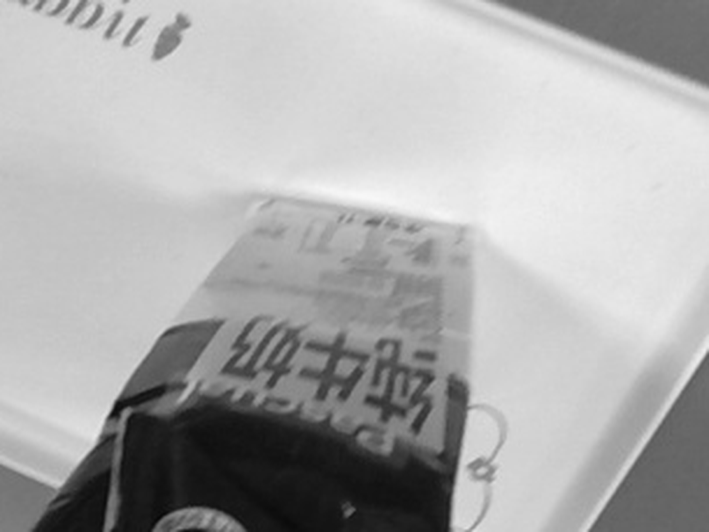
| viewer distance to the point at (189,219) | 12.1 inches |
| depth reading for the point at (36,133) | 12.1 inches |
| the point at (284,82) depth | 11.4 inches |
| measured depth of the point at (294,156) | 11.7 inches |
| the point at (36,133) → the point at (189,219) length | 2.4 inches |
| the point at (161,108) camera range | 11.7 inches |
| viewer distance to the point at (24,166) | 12.2 inches |
